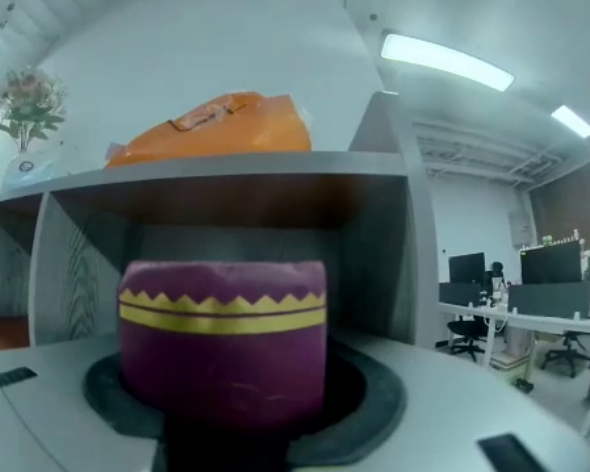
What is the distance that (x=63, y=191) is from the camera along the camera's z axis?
8.4 centimetres

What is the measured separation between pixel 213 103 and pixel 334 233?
0.575 feet

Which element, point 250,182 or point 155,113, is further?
point 155,113

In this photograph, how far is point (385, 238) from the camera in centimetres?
11.3

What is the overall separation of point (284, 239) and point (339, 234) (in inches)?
2.34

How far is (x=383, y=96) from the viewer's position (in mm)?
99

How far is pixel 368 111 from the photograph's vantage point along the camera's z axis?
11.9cm

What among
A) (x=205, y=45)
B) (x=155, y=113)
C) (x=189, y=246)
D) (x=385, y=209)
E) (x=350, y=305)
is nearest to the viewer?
(x=385, y=209)

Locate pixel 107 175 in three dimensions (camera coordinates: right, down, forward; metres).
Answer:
(-0.113, -0.037, 0.084)

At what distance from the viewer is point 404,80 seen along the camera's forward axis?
62.06 inches

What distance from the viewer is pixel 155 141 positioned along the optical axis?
0.111 m

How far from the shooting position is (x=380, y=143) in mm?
110

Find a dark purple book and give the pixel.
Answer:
(220,335)

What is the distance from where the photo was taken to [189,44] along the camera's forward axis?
27.4 cm

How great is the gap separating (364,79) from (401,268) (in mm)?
312

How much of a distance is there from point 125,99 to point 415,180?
480 mm

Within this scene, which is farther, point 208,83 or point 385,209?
point 208,83

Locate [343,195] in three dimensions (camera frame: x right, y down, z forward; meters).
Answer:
(0.029, -0.023, 0.116)
